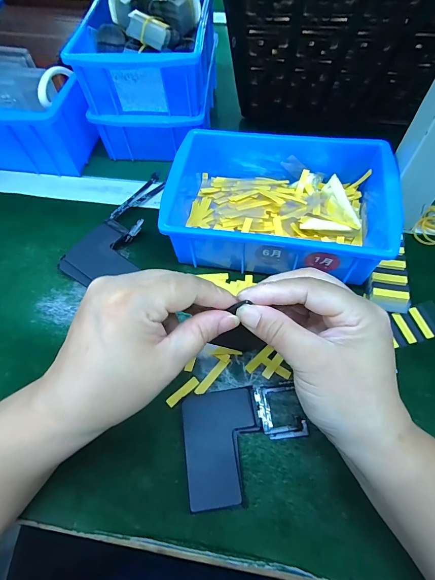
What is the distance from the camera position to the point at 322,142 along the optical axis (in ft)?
1.051

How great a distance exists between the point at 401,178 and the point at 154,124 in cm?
25.7

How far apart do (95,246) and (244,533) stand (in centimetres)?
26.8

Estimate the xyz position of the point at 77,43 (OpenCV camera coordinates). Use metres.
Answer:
(-0.143, -0.251, 0.326)

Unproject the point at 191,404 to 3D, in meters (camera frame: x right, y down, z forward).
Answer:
(-0.020, 0.091, 0.254)

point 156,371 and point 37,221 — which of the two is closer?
point 156,371

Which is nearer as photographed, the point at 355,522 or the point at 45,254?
the point at 355,522

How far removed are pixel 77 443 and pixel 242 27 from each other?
0.340 meters

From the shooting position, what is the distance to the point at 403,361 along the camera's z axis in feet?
0.884

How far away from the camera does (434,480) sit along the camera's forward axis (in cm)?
16.1

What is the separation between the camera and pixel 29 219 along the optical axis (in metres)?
0.362

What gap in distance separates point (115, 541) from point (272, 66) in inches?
17.10

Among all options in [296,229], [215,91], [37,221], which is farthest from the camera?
[215,91]

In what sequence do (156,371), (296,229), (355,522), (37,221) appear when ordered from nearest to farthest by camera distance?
(156,371), (355,522), (296,229), (37,221)

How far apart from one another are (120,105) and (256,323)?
29.3 cm

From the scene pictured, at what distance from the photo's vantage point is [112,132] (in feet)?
1.222

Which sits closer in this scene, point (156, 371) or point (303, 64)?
point (156, 371)

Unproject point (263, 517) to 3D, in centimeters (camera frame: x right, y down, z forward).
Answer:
(3.1, 15.6, 21.9)

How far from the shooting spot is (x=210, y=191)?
0.343m

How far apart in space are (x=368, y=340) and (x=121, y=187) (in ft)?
1.073

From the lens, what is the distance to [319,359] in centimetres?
17.1

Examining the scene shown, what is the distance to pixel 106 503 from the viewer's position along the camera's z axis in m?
0.228

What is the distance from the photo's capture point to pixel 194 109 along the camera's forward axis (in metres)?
0.342
